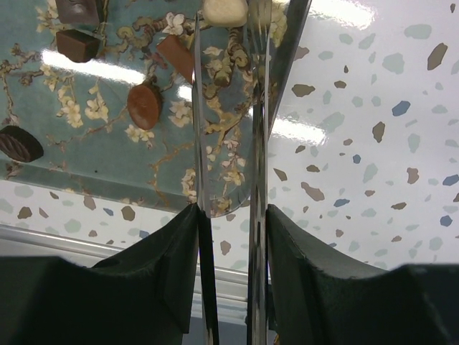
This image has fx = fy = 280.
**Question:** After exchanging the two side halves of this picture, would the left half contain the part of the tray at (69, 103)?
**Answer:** No.

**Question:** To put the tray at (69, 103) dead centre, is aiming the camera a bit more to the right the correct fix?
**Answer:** No.

